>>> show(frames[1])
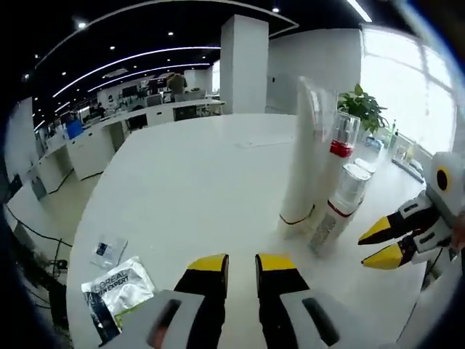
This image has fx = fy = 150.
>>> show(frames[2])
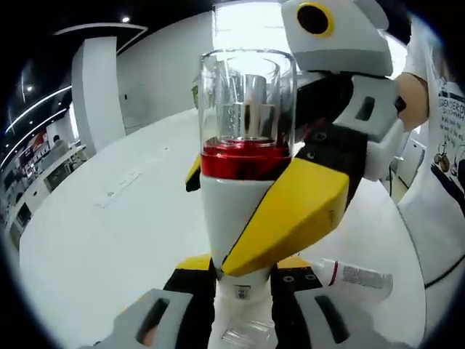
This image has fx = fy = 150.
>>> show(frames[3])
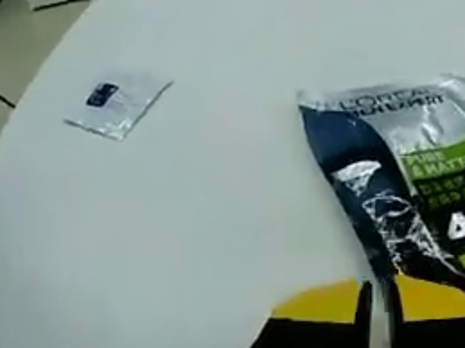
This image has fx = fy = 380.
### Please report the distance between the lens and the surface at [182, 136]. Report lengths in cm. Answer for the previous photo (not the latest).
54.6 centimetres

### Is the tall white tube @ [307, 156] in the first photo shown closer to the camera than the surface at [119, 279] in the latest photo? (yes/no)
Yes

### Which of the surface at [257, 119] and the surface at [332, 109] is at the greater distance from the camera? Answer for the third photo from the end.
The surface at [257, 119]

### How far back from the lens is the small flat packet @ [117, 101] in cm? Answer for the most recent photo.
25.4 centimetres

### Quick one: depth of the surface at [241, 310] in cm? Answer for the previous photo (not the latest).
10.5 centimetres

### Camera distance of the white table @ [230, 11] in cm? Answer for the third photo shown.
31.9 centimetres

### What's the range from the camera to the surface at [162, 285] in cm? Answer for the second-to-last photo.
12.1 centimetres

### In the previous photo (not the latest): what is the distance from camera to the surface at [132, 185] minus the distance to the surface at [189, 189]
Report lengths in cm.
18.0 centimetres

